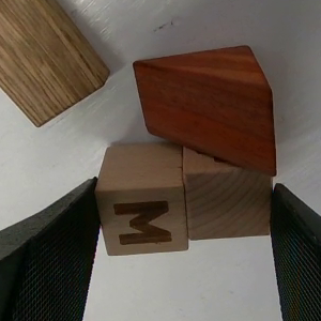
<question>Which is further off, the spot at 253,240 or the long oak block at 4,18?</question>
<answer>The farther one is the spot at 253,240.</answer>
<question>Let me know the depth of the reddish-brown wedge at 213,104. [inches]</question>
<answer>About 5.0 inches.</answer>
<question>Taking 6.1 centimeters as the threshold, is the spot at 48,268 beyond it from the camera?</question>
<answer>Yes.</answer>
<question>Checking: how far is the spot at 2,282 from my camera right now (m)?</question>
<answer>I'd estimate 0.083 meters.</answer>
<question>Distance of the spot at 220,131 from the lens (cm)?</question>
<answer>About 13.1 centimeters.</answer>
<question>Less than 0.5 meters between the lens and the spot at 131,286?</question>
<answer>Yes.</answer>
